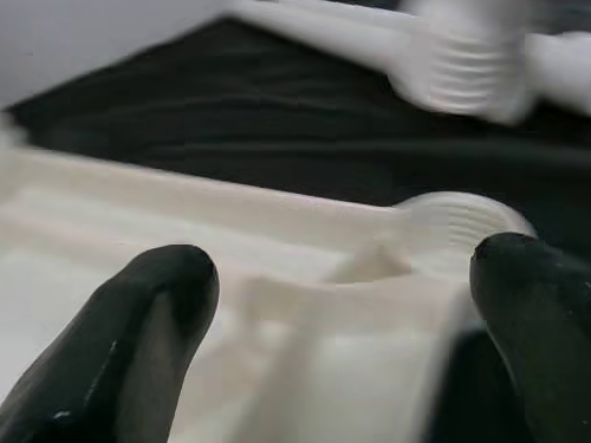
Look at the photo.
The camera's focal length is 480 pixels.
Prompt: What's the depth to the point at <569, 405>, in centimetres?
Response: 6.8 cm

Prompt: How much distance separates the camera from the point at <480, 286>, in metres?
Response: 0.096 m

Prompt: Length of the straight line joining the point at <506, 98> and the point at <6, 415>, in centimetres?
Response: 31.2 cm

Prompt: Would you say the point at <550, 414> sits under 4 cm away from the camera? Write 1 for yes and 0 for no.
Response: 0

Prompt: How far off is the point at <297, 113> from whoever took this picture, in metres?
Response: 0.373 m

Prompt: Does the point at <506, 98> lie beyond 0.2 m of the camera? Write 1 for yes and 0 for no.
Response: 1

